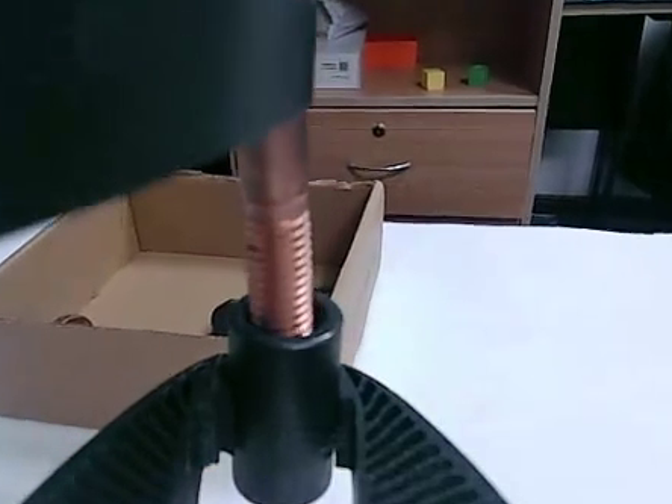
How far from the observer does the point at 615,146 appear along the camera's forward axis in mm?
2125

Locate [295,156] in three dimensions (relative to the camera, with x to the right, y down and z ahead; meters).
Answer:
(-0.006, -0.014, 0.104)

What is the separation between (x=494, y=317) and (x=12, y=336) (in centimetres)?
22.8

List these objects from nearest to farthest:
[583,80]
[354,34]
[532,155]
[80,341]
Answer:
[80,341] < [532,155] < [354,34] < [583,80]

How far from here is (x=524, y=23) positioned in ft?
4.29

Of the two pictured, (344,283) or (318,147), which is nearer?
(344,283)

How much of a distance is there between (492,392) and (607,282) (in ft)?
0.42

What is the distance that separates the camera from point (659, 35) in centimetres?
194.0

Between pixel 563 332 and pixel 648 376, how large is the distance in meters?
0.04

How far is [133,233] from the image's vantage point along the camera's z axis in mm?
409

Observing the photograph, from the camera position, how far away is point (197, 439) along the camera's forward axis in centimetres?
11.3

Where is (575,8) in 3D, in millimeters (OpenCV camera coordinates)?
(509, -518, 1504)

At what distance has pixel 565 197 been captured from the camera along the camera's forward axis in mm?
2309

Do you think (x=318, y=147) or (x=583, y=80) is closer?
(x=318, y=147)

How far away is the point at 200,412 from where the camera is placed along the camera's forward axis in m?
0.12

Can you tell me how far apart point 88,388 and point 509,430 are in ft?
0.56

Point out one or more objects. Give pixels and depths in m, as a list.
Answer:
- black sleeve (280, 400): 0.115 m

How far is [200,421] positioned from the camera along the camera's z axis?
0.12 meters
